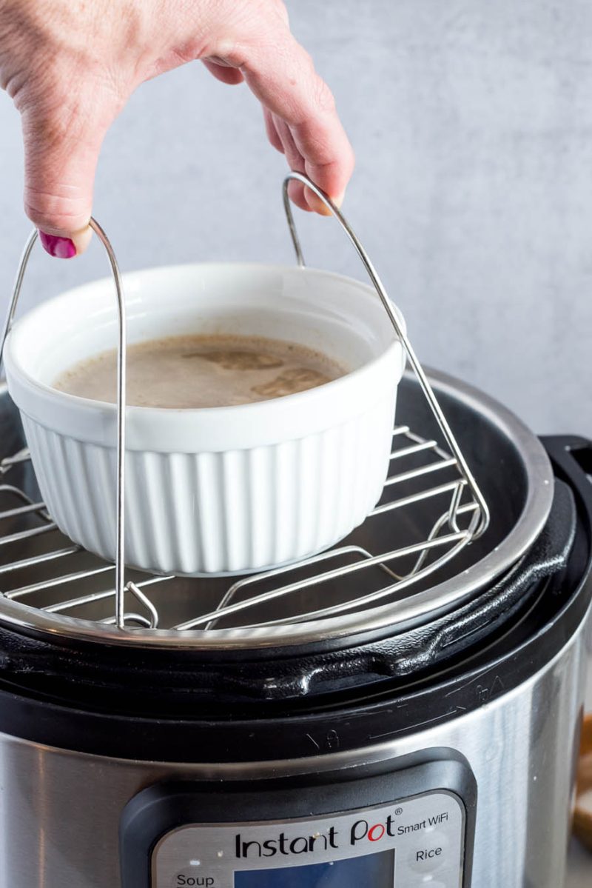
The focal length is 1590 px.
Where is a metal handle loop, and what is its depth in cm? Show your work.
Location: (403, 340)
Opposite edges: (299, 172), (488, 524)
Apparent size = √((488 - 299)² + (524 - 172)²) = 400 px
Physical size ≈ 13.5 cm
Depth = focal length × physical size / apparent size = 1590 × 13.5 / 400 = 53.7 cm
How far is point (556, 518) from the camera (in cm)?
56.0
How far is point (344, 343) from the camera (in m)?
0.585
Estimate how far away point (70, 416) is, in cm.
50.2
